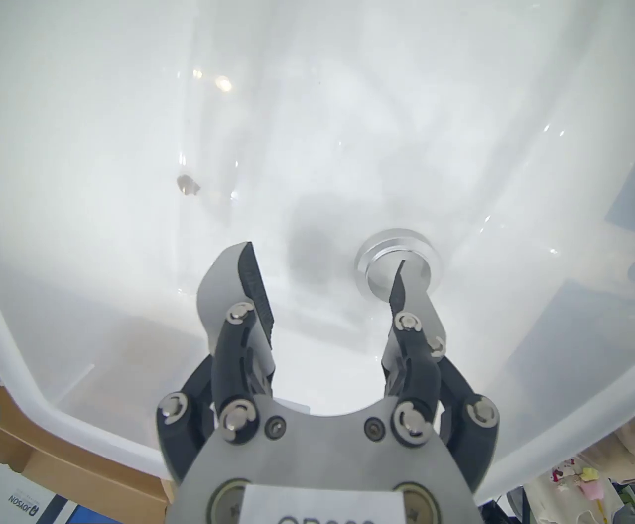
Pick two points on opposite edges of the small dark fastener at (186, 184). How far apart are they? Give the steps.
True size ≈ 1.4 cm
Opposite edges: (178, 176), (196, 194)
Apparent size = √((196 - 178)² + (194 - 176)²) = 25 px
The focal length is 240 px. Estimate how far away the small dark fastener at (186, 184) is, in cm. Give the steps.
Distance from the camera = focal length × true size / apparent size = 240 × 1.4 / 25 = 13.4 cm
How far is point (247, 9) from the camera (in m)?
0.092
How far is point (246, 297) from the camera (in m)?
0.096
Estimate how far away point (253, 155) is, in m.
0.122
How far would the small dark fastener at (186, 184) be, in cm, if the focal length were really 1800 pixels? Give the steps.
Distance from the camera = focal length × true size / apparent size = 1800 × 1.4 / 25 = 100.8 cm
